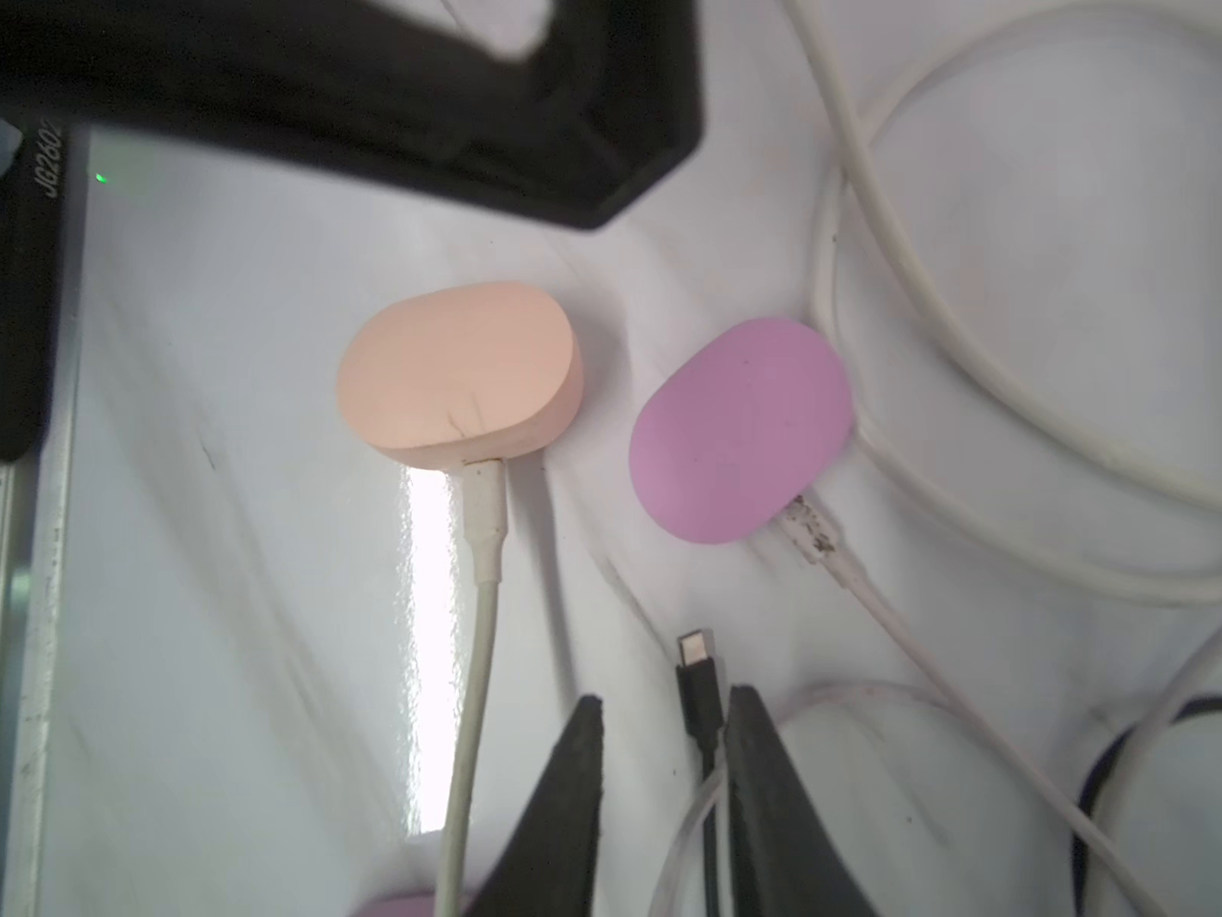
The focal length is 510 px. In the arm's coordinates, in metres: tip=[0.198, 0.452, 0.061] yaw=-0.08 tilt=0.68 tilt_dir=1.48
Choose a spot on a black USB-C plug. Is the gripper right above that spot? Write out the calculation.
Black USB-C plug: pixel (698, 652)
Going straight down, the gripper lands at: (652, 681)
Offset right in the image ≈ 0.012 m
Offset up in the image ≈ 0.007 m
Image right, in the arm's axes = (cos(yaw), sin(yaw)) = (cos(-0.08), sin(-0.08)) = (0.997, -0.080)
Image up, in the arm's axes = (-sin(yaw), cos(yaw)) = (0.080, 0.997)
Move = offset right × image right + offset up × image up = 0.012 × (0.997, -0.080) + 0.007 × (0.080, 0.997) = (0.013, 0.006) m
Goal = tip + move = (0.198, 0.452) + (0.013, 0.006) = (0.211, 0.458) m
Length of the move = √(0.013² + 0.006²) = 0.014 m
Lined up (within 0.02 m)? 0.014 < 0.02, so yes
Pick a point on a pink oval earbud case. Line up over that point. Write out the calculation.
Pink oval earbud case: pixel (739, 428)
Going straight down, the gripper lands at: (652, 681)
Offset right in the image ≈ 0.020 m
Offset up in the image ≈ 0.058 m
Image right, in the arm's axes = (cos(yaw), sin(yaw)) = (cos(-0.08), sin(-0.08)) = (0.997, -0.080)
Image up, in the arm's axes = (-sin(yaw), cos(yaw)) = (0.080, 0.997)
Move = offset right × image right + offset up × image up = 0.020 × (0.997, -0.080) + 0.058 × (0.080, 0.997) = (0.025, 0.056) m
Goal = tip + move = (0.198, 0.452) + (0.025, 0.056) = (0.223, 0.508) m
Length of the move = √(0.025² + 0.056²) = 0.061 m
Lined up to begin with (within 0.02 m)? 0.061 ≥ 0.02, so no
